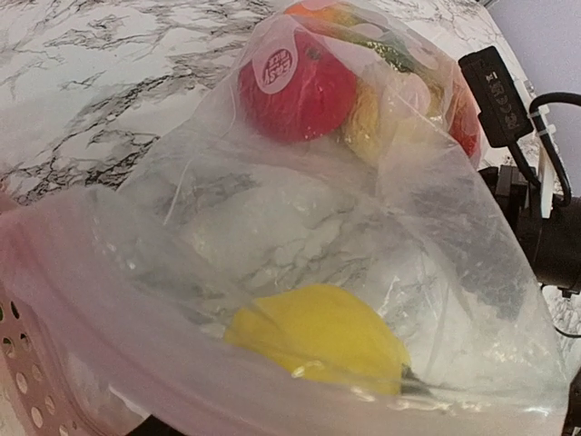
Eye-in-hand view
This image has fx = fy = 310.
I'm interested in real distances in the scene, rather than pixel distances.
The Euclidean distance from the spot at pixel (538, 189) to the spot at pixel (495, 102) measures 56 mm.
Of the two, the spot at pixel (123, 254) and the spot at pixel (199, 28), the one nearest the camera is the spot at pixel (123, 254).
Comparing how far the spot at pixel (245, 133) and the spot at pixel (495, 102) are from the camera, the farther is the spot at pixel (245, 133).
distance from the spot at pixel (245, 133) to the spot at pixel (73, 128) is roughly 121 mm
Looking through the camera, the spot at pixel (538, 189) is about 137 mm away.
